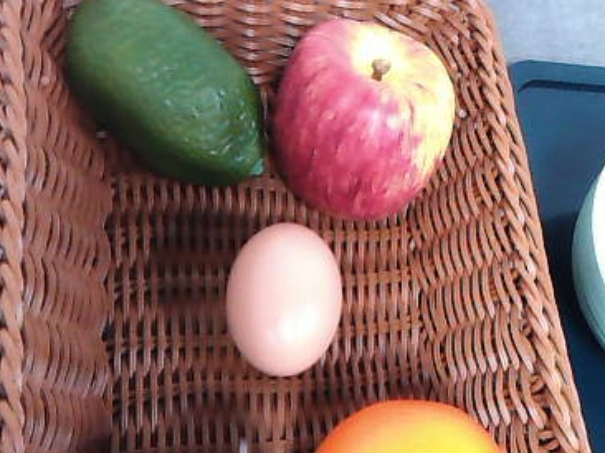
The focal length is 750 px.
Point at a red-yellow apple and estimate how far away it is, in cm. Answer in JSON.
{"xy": [362, 116], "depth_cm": 27.0}
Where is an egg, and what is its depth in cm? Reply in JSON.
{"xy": [285, 296], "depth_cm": 27.0}
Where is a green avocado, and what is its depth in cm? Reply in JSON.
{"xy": [166, 86], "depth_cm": 27.0}
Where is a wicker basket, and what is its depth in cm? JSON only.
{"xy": [43, 321], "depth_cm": 24.2}
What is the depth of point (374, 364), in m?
0.318
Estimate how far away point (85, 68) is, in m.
0.272
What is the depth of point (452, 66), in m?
0.335
